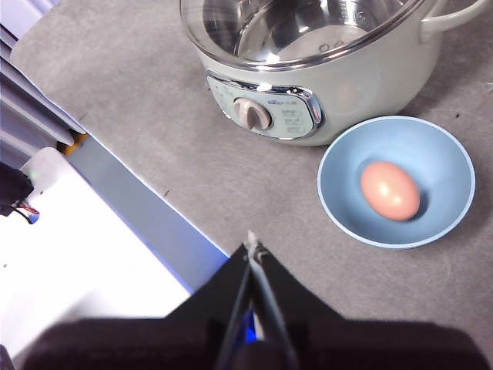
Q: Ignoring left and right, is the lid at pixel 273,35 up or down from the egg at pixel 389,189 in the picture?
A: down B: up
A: B
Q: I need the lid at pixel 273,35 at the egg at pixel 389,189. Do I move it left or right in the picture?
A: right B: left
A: A
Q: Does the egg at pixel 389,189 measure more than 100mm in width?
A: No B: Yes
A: A
